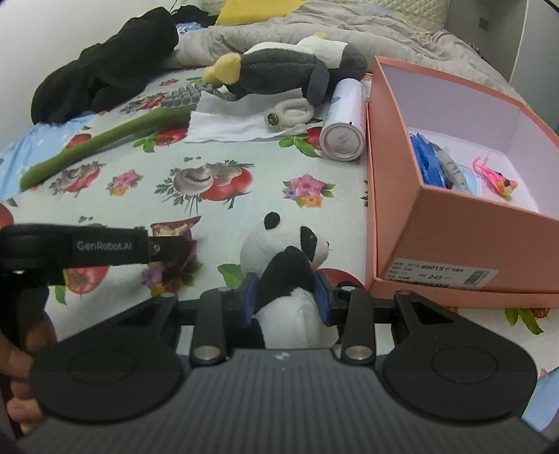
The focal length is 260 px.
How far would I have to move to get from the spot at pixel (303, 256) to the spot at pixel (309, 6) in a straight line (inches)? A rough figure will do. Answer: 48 inches
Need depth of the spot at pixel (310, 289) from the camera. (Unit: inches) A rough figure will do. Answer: 5 inches
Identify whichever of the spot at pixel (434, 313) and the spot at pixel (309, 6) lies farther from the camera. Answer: The spot at pixel (309, 6)
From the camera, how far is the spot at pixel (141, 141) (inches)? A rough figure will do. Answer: 15 inches
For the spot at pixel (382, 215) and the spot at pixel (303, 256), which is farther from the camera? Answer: The spot at pixel (382, 215)
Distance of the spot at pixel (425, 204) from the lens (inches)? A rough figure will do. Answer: 5 inches
